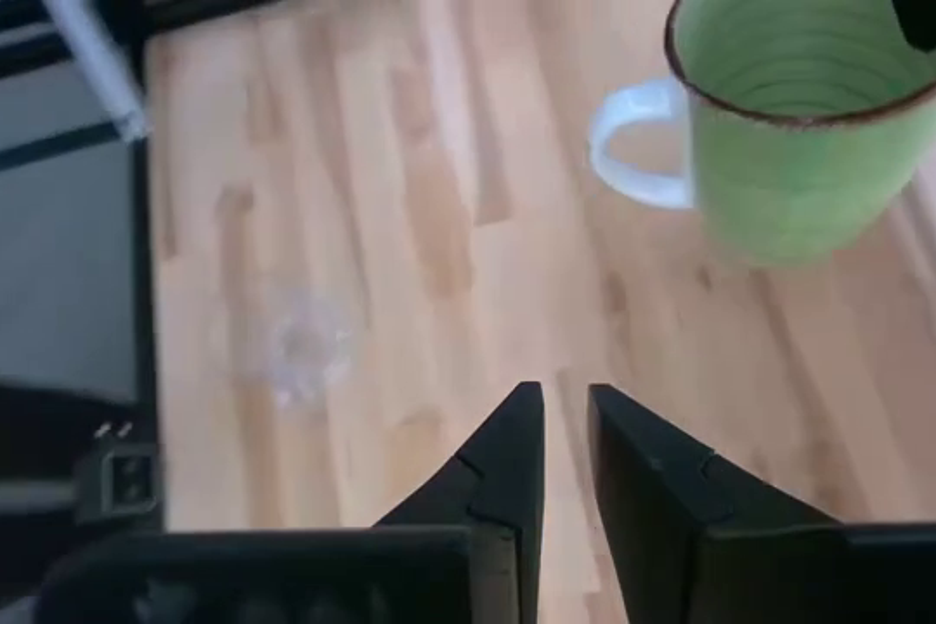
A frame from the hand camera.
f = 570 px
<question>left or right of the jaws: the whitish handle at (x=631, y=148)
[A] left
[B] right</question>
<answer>B</answer>
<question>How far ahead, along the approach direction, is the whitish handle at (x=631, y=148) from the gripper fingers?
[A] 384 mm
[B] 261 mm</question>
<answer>A</answer>
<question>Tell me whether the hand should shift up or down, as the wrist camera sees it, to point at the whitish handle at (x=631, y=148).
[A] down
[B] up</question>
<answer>B</answer>
